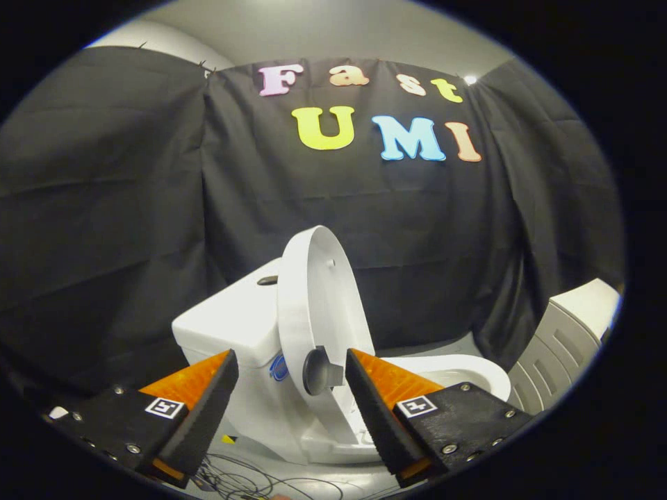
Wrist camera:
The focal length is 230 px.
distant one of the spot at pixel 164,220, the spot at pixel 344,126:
spot at pixel 344,126
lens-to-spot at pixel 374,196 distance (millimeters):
1090
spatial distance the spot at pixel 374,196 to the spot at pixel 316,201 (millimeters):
290
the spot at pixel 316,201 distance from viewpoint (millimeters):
1081
